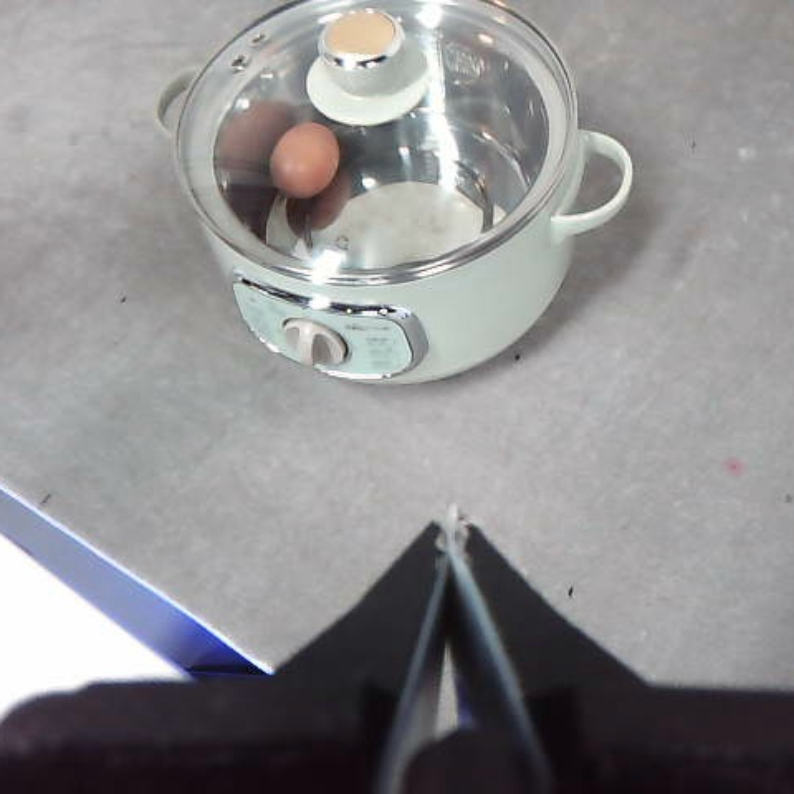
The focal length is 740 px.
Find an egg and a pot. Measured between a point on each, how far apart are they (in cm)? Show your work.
Egg: pixel (306, 157), depth ≈ 50.4 cm
Pot: pixel (387, 182), depth ≈ 54.8 cm
Difference across the image ≈ 5.0 cm
Depth difference = 54.8 − 50.4 = 4.4 cm
Straight-line distance = √(difference across the image² + depth difference²) = √(5.0² + 4.4²) = 6.7 cm
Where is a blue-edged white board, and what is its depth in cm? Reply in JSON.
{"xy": [30, 629], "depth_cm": 46.1}
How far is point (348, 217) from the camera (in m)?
0.54
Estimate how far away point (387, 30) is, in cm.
39.6
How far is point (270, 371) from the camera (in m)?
0.53
